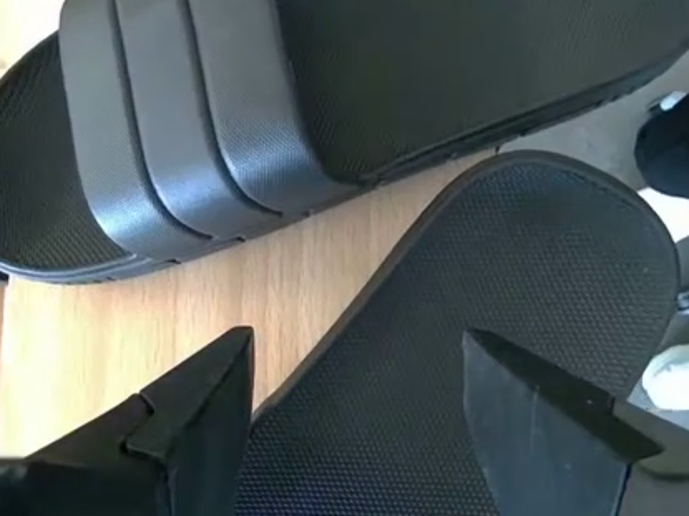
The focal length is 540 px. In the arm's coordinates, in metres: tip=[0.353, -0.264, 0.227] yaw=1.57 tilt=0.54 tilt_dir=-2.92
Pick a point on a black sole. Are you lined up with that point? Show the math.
Black sole: at (422, 316)
Where the gripper would land: (376, 357)
Gap right in the image: about 0.015 m
Gap up in the image: about 0.013 m
Image right, in the arm's axes = (cos(yaw), sin(yaw)) = (cos(1.57), sin(1.57)) = (0.001, 1.000)
Image up, in the arm's axes = (-sin(yaw), cos(yaw)) = (-1.000, 0.001)
Move = gap right * image right + gap up * image up = 0.015 * (0.001, 1.000) + 0.013 * (-1.000, 0.001) = (-0.013, 0.015) m
Target = tip + move = (0.353, -0.264) + (-0.013, 0.015) = (0.340, -0.249) m
Length of the move = sqrt((-0.013)^2 + 0.015^2) = 0.01985 m
Lined up (within 0.02 m)? 0.01985 < 0.02, so yes
